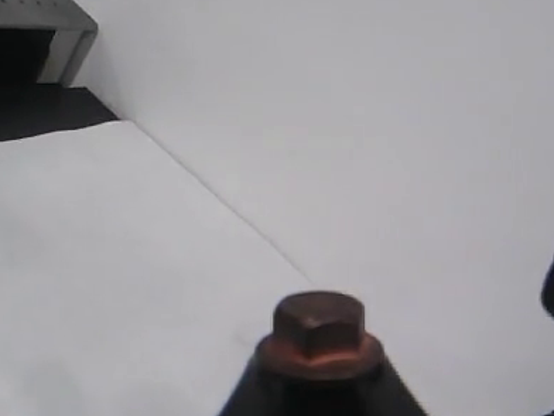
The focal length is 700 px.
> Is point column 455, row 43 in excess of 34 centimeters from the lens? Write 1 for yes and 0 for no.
1
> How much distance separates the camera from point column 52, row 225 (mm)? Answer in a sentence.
The camera sees point column 52, row 225 at a depth of 603 millimeters.
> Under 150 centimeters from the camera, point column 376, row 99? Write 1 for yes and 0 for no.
1
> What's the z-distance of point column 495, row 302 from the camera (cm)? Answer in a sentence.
Along the camera's viewing axis, point column 495, row 302 is 63.7 centimeters out.
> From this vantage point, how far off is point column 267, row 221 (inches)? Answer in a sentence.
The distance between the lens and point column 267, row 221 is 29.5 inches.
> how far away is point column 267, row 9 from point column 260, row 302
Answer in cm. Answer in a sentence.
In the real scene, point column 260, row 302 and point column 267, row 9 are separated by 28.8 centimeters, point to point.
